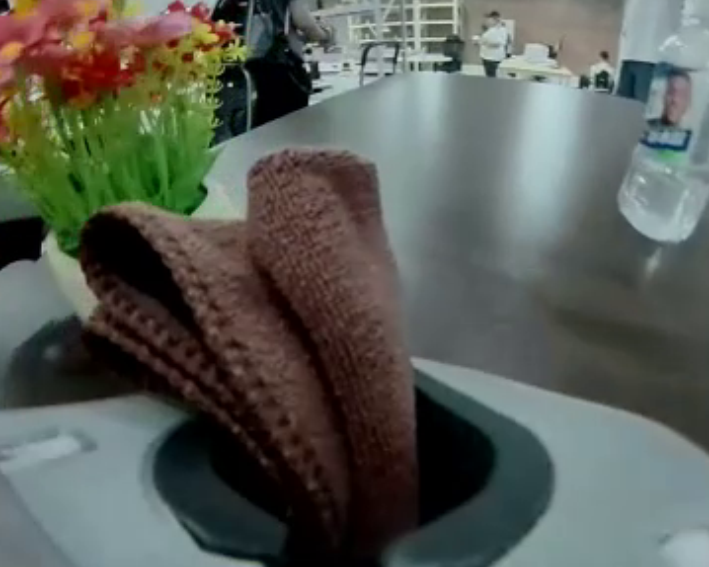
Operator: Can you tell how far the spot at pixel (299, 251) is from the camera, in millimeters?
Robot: Around 73 millimeters.
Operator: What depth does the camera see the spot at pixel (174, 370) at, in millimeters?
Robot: The camera is 78 millimeters from the spot at pixel (174, 370).
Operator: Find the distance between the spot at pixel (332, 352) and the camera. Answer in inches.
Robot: Approximately 3.0 inches.
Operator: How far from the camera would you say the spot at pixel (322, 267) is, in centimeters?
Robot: The depth is 7.3 centimeters.
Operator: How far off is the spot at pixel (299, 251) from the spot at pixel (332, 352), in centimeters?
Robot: About 2.7 centimeters apart.
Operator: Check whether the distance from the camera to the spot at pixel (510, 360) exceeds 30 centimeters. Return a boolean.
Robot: False
